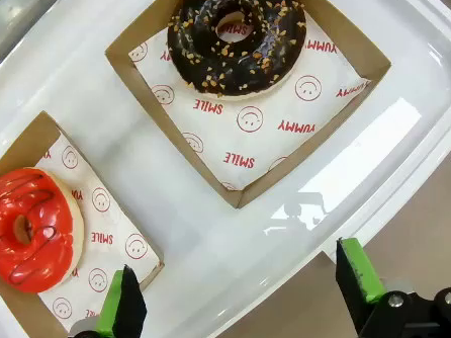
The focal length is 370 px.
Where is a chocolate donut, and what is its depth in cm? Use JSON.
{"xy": [215, 67], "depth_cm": 22.1}
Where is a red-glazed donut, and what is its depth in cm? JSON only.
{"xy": [26, 199], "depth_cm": 24.2}
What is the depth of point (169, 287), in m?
0.234
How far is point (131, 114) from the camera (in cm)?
26.0
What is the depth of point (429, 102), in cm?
20.8
